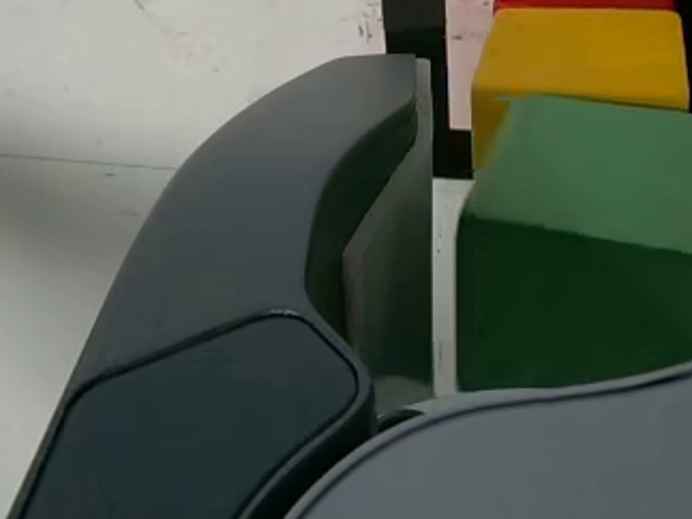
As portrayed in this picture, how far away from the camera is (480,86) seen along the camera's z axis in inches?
6.17

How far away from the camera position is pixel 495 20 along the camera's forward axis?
176 mm

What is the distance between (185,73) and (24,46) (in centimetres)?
5.5

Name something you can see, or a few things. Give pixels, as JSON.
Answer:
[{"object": "green cube", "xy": [600, 236]}]

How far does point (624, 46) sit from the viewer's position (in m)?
0.16

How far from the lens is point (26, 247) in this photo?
33.0 centimetres

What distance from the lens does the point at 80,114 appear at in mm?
283

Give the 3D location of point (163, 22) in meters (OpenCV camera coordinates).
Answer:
(-0.055, -0.072, 0.252)

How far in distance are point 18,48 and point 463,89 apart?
0.15m

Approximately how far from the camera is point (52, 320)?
0.35m

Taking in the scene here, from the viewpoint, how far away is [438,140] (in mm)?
253

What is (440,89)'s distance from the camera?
242 millimetres

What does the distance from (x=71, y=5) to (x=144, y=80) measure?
1.23 inches

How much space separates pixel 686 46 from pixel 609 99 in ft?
0.27

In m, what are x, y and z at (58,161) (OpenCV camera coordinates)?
(-0.101, -0.035, 0.298)
